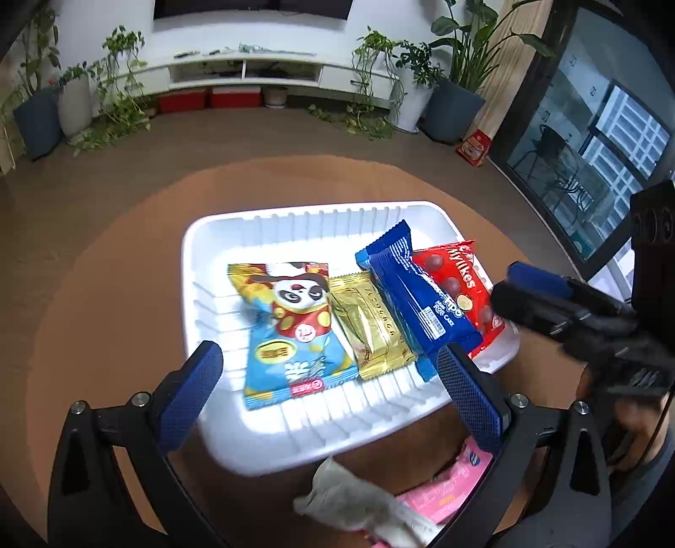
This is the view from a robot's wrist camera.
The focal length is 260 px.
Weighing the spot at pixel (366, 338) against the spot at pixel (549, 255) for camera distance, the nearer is the spot at pixel (366, 338).
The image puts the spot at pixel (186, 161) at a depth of 3.5 ft.
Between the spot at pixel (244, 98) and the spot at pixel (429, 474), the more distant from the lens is the spot at pixel (244, 98).
